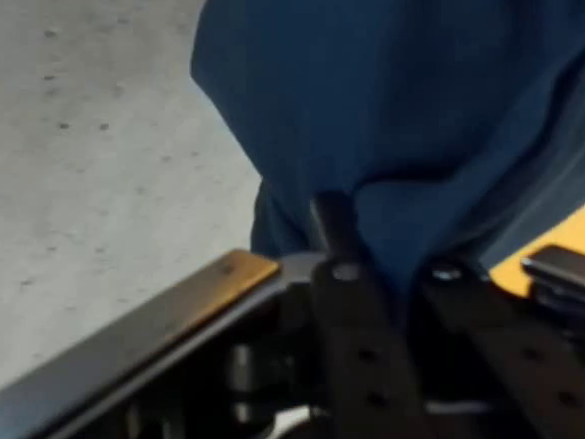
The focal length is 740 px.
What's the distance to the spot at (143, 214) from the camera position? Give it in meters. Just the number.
0.368
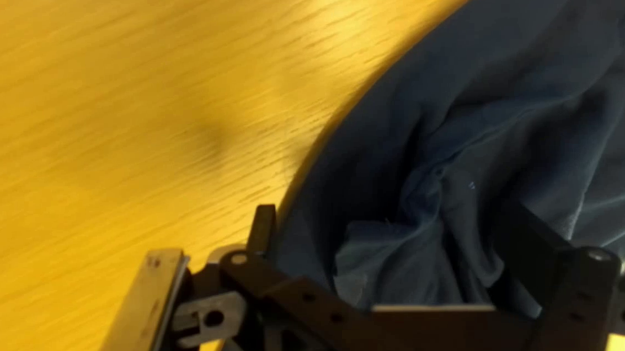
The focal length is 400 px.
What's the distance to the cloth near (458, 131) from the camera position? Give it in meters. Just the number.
0.192
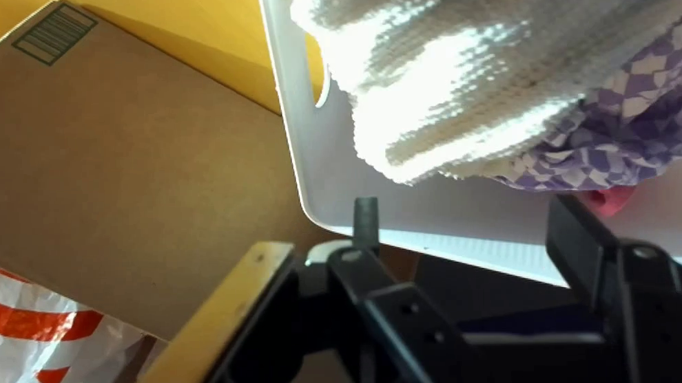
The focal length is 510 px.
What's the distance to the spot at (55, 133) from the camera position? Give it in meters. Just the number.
0.478
